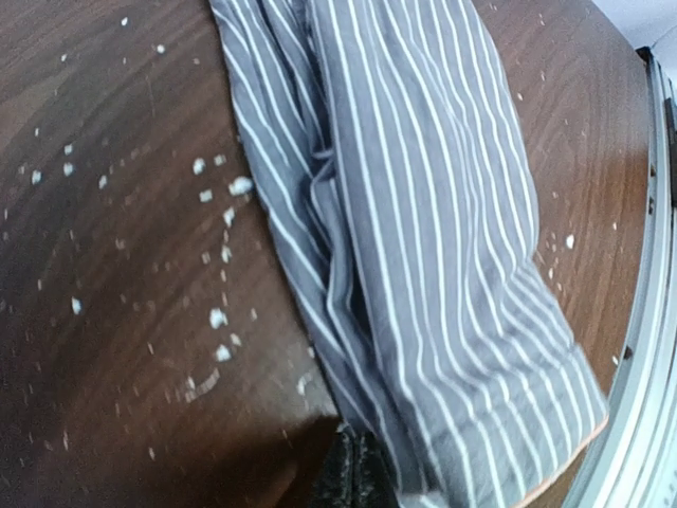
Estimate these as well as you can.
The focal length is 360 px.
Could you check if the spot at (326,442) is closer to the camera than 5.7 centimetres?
no
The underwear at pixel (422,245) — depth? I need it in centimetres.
approximately 9.6 centimetres
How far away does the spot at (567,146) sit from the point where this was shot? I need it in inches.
approximately 6.4 inches
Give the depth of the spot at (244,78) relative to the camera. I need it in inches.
approximately 4.2 inches
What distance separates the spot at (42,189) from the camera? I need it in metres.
approximately 0.081 metres
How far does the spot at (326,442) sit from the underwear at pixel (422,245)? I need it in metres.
approximately 0.063 metres
